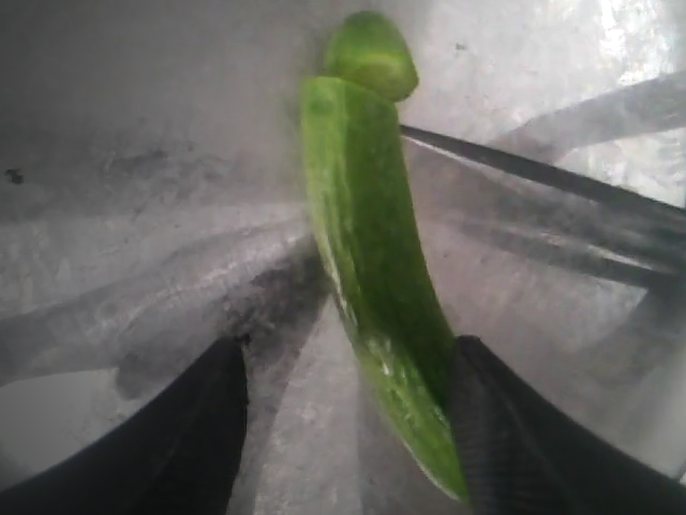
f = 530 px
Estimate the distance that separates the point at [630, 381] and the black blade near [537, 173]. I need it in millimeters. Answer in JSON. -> {"result_mm": 75}
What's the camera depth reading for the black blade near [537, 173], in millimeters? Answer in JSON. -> {"result_mm": 155}
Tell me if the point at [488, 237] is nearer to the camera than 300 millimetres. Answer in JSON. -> {"result": true}
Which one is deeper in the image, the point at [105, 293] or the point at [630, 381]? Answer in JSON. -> {"result": "point at [630, 381]"}
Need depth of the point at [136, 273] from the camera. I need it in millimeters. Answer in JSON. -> {"result_mm": 128}
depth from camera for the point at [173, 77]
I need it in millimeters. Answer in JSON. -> {"result_mm": 126}
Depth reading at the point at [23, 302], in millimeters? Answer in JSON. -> {"result_mm": 122}
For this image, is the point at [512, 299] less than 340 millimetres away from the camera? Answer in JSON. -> {"result": true}
